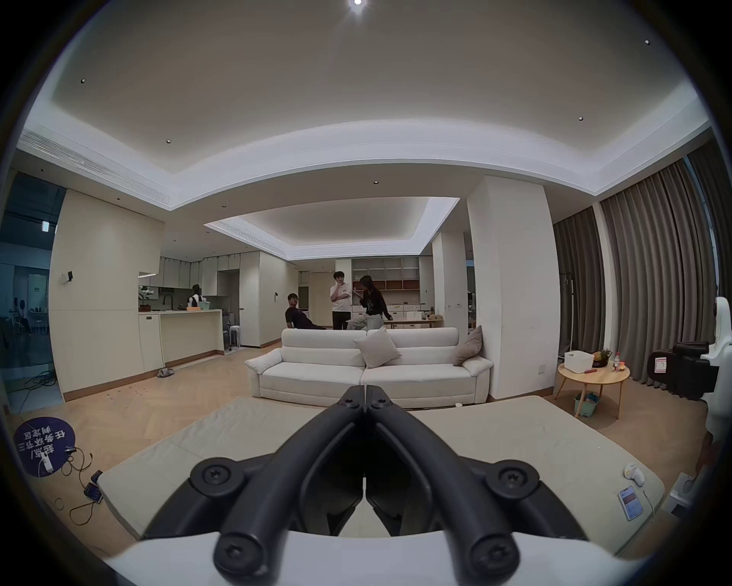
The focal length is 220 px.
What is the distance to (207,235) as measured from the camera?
3.254m

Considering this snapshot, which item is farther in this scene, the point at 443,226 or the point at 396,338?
the point at 443,226

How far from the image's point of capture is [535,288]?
5.637 ft

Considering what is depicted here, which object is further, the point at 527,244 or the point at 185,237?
the point at 185,237

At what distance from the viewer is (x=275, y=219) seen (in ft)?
12.412

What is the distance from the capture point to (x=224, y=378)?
2602 millimetres

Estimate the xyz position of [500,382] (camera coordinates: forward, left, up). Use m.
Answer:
(1.731, -1.300, -0.862)

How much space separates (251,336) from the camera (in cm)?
474.8

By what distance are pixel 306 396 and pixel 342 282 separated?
9.107ft

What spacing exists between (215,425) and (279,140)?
2410mm

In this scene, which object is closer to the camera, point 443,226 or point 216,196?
point 216,196

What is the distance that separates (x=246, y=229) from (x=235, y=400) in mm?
3829

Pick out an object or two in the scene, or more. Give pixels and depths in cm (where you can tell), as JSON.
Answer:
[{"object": "phone", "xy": [630, 502]}, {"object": "wood floor", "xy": [150, 408]}, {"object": "round blue sticker", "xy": [42, 445]}, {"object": "big pale mat", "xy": [495, 440], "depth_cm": 69.7}]

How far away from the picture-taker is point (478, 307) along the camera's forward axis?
227.1 cm

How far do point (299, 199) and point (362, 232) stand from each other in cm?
251.1

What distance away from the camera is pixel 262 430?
0.862 meters

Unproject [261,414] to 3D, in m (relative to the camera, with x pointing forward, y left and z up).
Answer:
(1.018, 0.597, -0.688)

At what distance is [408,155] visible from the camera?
5.721 ft
